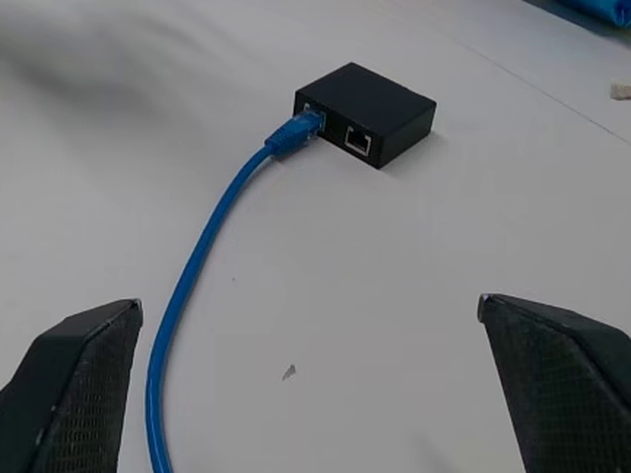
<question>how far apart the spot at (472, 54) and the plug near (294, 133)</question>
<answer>15.9 cm</answer>
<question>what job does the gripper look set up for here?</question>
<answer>plugging or unplugging a network cable</answer>
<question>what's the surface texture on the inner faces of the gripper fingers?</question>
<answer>fine grid-like texture</answer>
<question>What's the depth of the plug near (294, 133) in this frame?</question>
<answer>26.8 cm</answer>
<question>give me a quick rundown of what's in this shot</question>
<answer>A blue network cable is plugged into one port of a small black box on a white surface, with two dark gripper fingers at the bottom corners.</answer>
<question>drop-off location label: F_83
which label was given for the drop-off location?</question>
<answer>F_83</answer>
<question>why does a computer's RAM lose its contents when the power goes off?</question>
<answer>Ordinary RAM is volatile, so it needs constant power to hold data.</answer>
